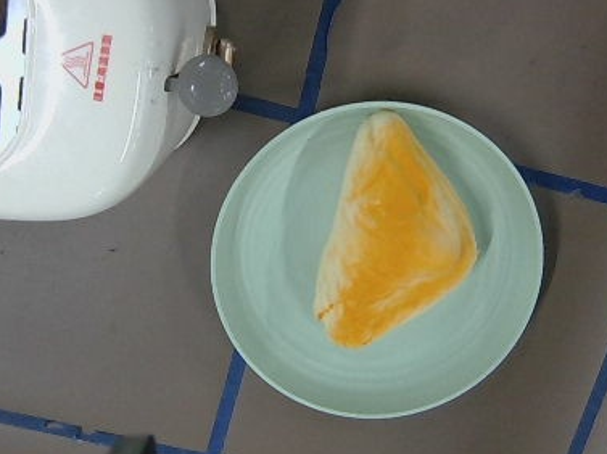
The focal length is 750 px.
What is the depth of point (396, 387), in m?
0.477
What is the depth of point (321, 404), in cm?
46.6
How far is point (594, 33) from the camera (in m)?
0.439
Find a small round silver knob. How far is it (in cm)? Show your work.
Position in the image: (205, 84)
Endpoints: (184, 65), (230, 105)
Apparent size = √((230 − 184)² + (105 − 65)²) = 61 px
Actual size ≈ 2.4 cm
Depth = focal length × actual size ÷ apparent size = 750 × 2.4 ÷ 61 = 29.5 cm
